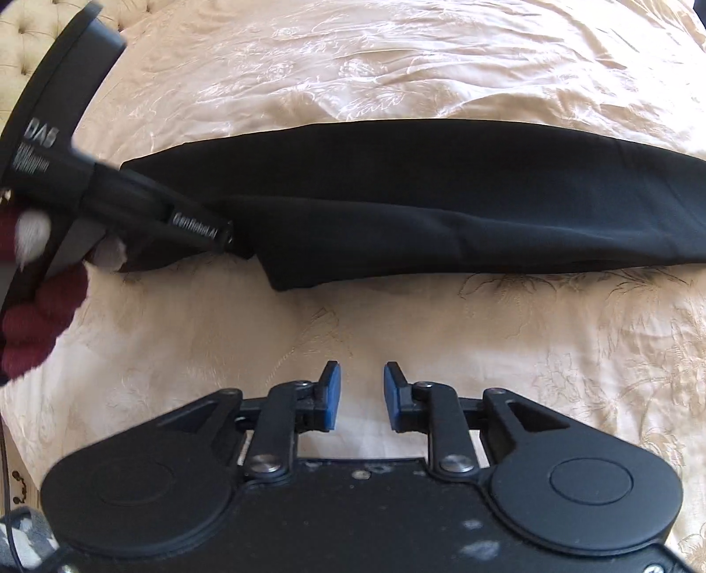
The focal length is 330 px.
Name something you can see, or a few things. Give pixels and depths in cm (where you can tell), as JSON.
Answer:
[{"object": "tufted headboard", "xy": [26, 35]}, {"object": "dark red sleeve", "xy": [39, 318]}, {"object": "embroidered cream bedspread", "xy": [441, 66], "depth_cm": 27.6}, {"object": "pants", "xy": [441, 198], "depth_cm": 21.0}]

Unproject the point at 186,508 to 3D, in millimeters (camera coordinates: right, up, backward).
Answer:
(-29, -36, -39)

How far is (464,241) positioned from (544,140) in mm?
133

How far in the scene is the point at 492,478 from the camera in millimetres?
49

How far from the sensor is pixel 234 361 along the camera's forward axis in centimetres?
20.2

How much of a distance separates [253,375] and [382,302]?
0.094 meters

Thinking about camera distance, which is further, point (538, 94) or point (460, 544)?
point (538, 94)

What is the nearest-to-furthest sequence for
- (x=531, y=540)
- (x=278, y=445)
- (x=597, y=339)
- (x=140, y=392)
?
(x=531, y=540) < (x=278, y=445) < (x=597, y=339) < (x=140, y=392)

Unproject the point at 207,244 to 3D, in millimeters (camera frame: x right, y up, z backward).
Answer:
(-76, 21, -147)

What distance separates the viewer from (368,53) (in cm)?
31.1

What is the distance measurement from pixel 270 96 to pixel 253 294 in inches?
9.34

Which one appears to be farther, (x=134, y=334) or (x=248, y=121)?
(x=248, y=121)

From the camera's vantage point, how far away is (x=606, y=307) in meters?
0.163

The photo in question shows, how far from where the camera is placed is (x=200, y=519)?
0.038 m

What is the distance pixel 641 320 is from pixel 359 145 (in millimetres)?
239

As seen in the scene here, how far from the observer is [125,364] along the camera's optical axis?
0.715 feet

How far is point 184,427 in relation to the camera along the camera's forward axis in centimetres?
6.9

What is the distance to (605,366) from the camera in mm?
151
